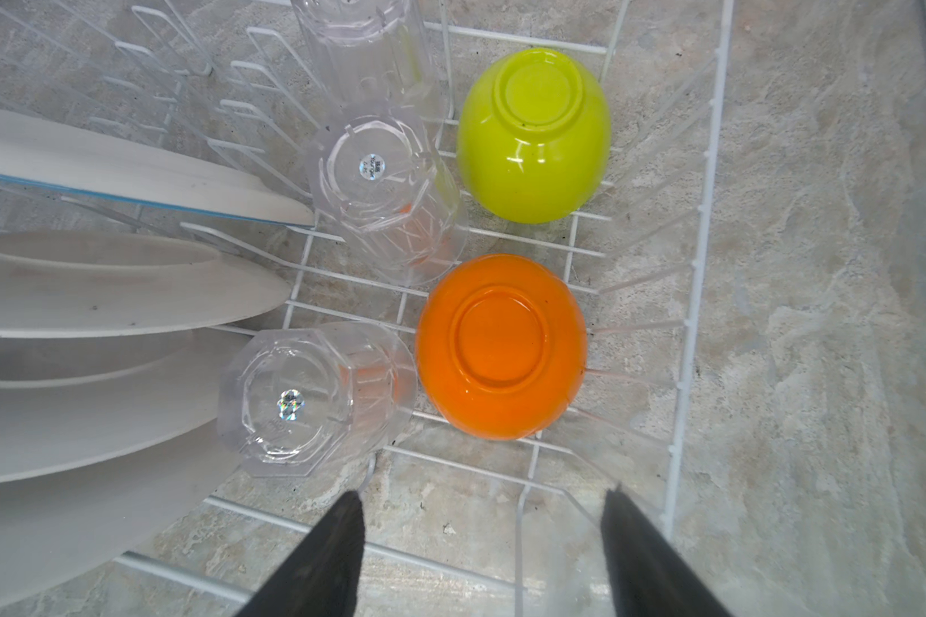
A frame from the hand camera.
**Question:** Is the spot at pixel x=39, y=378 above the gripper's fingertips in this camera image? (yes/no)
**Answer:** yes

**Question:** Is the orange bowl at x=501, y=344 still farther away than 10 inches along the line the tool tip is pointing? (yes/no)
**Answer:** no

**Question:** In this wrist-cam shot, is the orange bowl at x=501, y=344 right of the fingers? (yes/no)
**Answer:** yes

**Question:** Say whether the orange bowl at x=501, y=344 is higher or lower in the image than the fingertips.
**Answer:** higher

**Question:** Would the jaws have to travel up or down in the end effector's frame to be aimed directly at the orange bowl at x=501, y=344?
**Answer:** down

